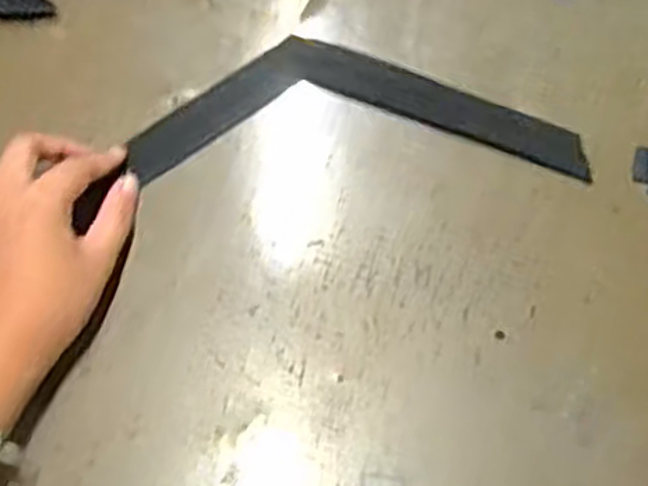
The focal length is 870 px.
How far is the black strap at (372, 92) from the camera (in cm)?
51.9
